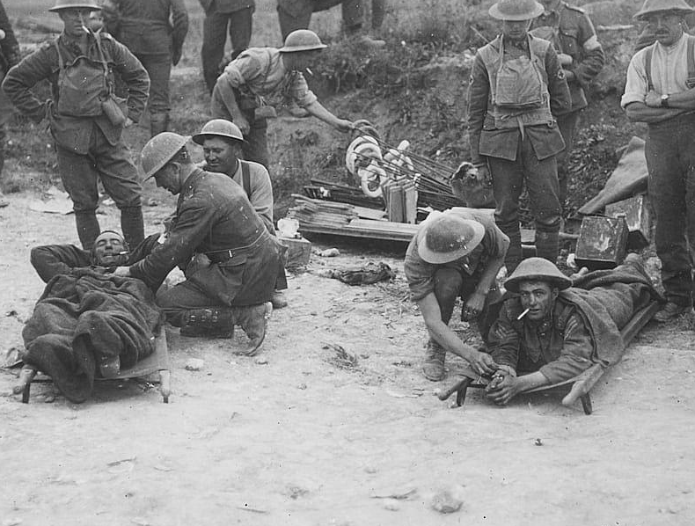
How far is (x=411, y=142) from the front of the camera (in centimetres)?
1097

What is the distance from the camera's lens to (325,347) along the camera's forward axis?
6.36m

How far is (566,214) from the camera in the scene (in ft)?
29.8

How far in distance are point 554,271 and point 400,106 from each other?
245 inches

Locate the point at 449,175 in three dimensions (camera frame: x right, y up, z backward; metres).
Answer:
(1.06, 0.91, -9.69)

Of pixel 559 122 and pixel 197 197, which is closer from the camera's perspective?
pixel 197 197

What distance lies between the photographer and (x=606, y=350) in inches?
213

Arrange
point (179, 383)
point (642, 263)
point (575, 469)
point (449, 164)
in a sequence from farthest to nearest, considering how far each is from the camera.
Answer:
point (449, 164) → point (642, 263) → point (179, 383) → point (575, 469)

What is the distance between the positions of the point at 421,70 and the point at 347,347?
583 cm

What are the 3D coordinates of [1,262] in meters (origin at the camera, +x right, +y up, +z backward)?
(-3.02, 0.01, -8.25)

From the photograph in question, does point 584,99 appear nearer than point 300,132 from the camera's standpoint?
Yes

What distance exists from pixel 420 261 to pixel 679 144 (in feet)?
6.56

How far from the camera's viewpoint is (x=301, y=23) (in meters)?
11.4

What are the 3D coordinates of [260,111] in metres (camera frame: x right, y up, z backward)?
(-0.78, 1.37, -8.42)

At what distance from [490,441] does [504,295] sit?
3.86ft

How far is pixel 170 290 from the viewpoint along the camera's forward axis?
6284 millimetres

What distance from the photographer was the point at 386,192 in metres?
9.15

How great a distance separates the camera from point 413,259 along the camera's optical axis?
568cm

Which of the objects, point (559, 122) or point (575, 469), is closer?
point (575, 469)

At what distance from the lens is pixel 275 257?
6357mm

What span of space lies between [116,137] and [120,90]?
16.0 feet

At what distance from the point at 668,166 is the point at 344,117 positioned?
5.83m

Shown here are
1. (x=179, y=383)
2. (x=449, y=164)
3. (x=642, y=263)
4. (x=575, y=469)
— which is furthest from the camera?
(x=449, y=164)
